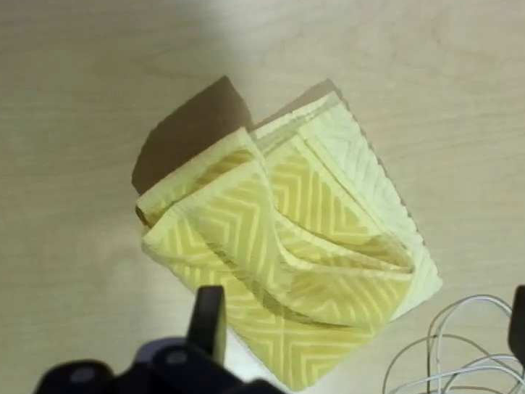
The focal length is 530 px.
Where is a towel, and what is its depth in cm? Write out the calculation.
Pixel: (276, 218)
Edge pixels: (218, 141), (367, 341)
Apparent size = sqrt((367 - 218)^2 + (341 - 141)^2) = 249 px
Actual size: about 20.8 cm
Distance = focal length * actual size / apparent size = 530 * 20.8 / 249 = 44.3 cm
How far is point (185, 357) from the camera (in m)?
0.112
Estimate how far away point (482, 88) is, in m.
0.468
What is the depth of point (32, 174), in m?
0.426
